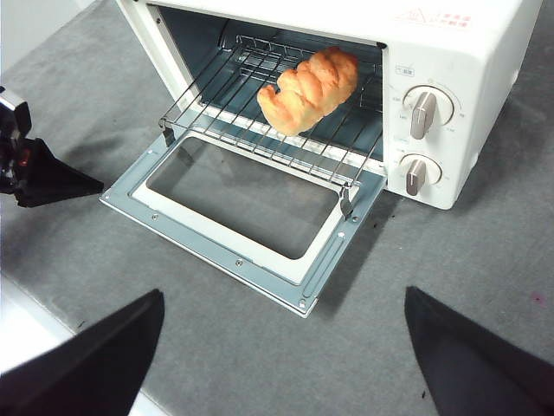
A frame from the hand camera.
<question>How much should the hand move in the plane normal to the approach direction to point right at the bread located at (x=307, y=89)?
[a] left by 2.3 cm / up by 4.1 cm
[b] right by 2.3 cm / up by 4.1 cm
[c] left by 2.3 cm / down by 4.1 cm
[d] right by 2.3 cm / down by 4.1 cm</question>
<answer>[b] right by 2.3 cm / up by 4.1 cm</answer>
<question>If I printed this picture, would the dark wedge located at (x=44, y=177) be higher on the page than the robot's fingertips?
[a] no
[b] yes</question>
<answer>[b] yes</answer>
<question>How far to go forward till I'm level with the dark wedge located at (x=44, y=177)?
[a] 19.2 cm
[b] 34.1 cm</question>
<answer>[b] 34.1 cm</answer>
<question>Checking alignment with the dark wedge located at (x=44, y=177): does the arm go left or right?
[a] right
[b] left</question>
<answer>[b] left</answer>
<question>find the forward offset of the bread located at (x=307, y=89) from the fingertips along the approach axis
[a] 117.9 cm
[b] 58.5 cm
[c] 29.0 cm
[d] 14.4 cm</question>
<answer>[c] 29.0 cm</answer>
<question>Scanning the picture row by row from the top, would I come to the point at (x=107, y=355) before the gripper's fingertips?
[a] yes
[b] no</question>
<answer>[b] no</answer>
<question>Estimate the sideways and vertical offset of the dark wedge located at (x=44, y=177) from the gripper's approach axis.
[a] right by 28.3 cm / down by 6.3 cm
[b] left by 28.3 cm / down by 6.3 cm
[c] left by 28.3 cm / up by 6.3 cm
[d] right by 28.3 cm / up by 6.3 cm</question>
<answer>[b] left by 28.3 cm / down by 6.3 cm</answer>
